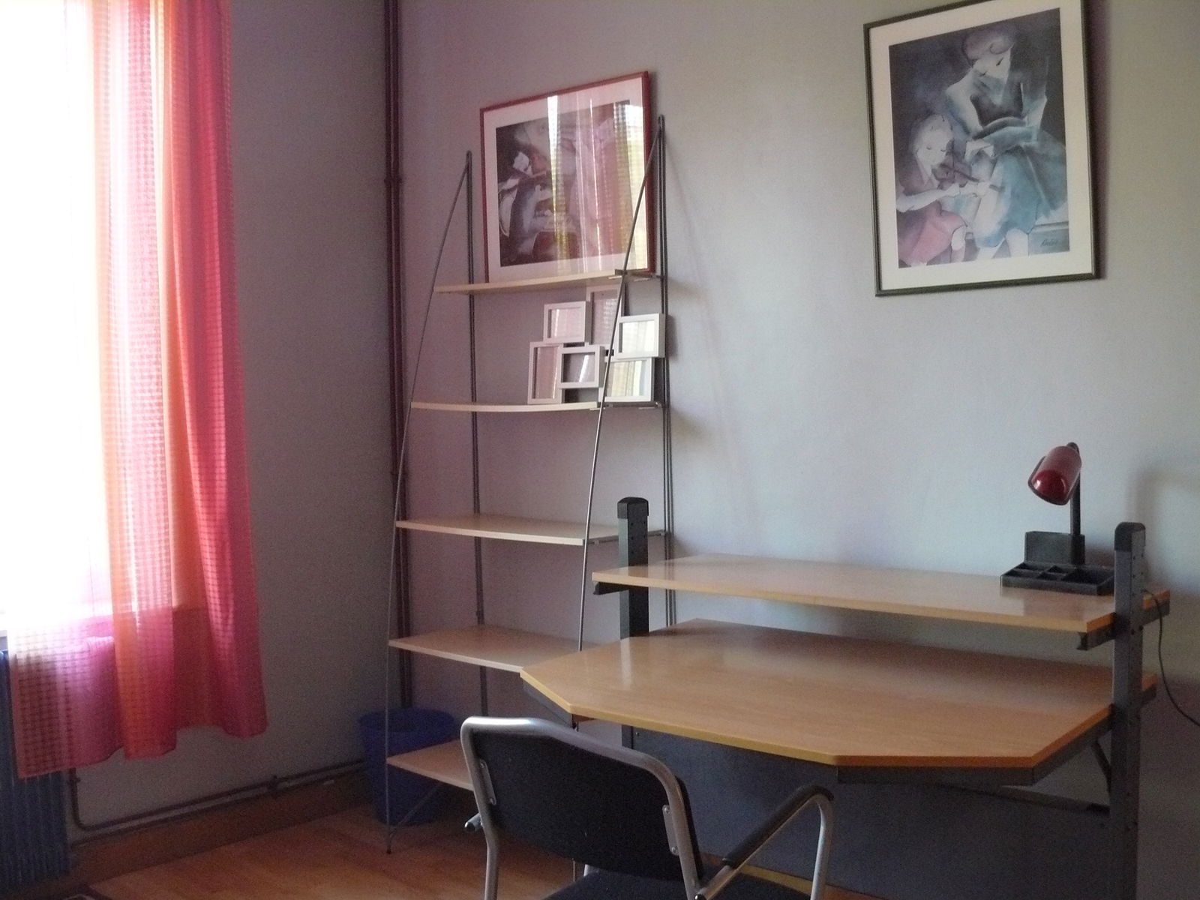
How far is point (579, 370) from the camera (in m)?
3.419
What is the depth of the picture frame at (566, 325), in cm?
347.0
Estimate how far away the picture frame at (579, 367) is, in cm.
343.0
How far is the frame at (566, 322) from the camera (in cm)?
347.0
